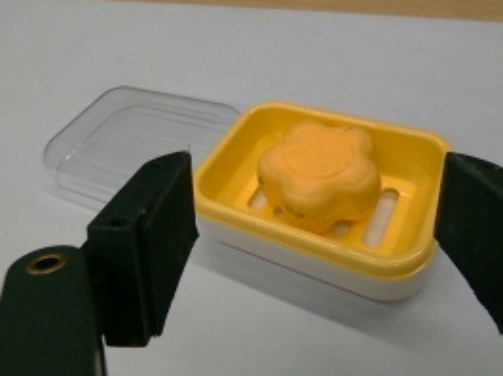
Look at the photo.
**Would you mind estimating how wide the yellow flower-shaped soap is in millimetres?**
57 mm

